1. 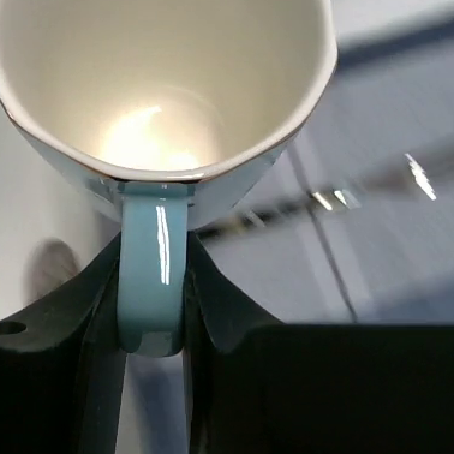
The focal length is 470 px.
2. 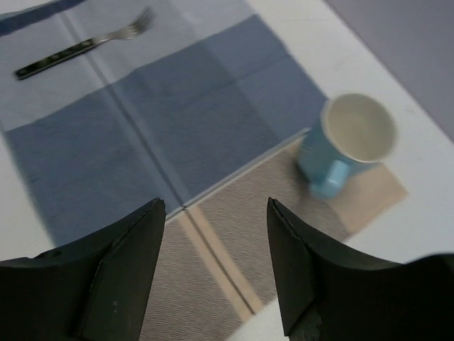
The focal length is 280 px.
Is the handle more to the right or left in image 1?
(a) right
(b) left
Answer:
(b)
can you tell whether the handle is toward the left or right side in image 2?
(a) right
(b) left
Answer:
(b)
